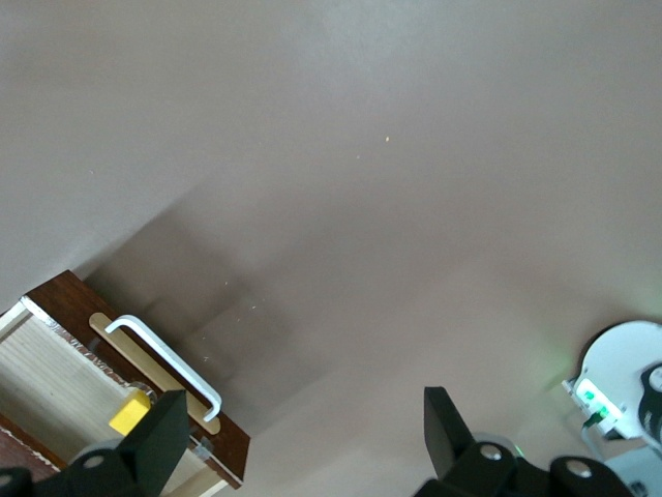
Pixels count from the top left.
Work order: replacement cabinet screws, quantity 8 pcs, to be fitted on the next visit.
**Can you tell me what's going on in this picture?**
A camera looks down at a smooth greyish floor, with an open wooden drawer at the lower left, black gripper parts along the bottom edge, and a round white device with green lights at the right.

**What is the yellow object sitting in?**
The open drawer.

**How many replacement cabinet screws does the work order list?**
The work order lists 8 pcs of replacement cabinet screws.

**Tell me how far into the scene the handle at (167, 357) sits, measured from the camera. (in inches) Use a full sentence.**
From the lens, the handle at (167, 357) is about 18.2 in away.

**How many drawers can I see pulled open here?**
Just one.

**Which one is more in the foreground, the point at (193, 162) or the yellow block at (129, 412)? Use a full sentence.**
Of the point at (193, 162) and the yellow block at (129, 412), the shallower in depth is the yellow block at (129, 412).

